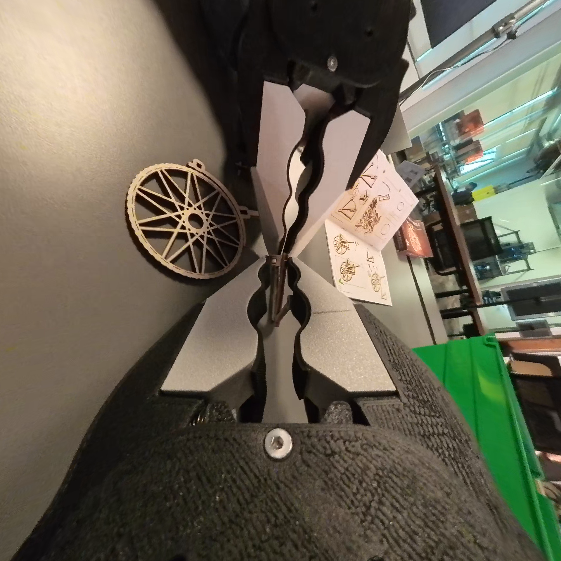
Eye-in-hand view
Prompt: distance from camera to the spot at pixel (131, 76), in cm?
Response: 12.7 cm.

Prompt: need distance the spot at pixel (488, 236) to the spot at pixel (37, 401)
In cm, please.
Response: 350.5 cm.

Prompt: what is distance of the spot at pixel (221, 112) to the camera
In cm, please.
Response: 17.4 cm.

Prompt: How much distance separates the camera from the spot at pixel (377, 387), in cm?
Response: 6.5 cm.

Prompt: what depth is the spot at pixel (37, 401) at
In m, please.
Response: 0.075 m.

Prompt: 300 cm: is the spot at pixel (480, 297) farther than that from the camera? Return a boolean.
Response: False

